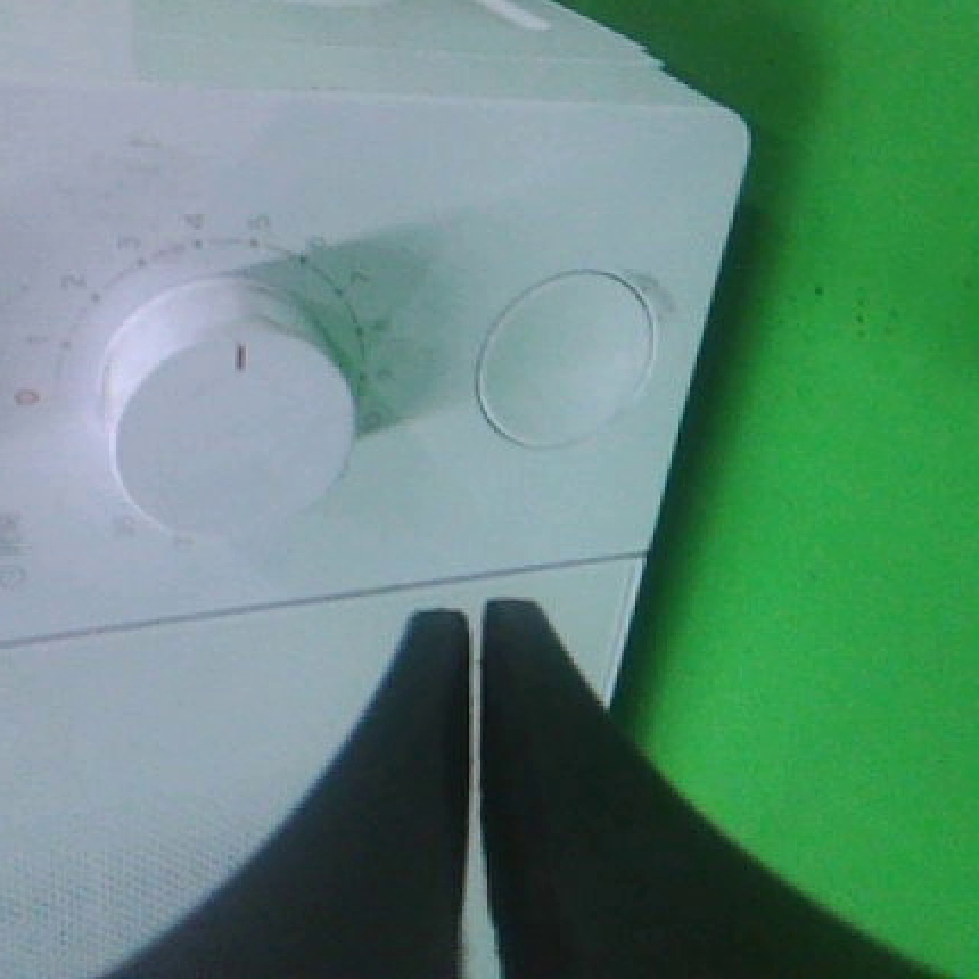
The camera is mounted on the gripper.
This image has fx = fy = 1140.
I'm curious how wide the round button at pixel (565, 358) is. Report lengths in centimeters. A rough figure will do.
3 cm
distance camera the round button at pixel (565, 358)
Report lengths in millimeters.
193 mm
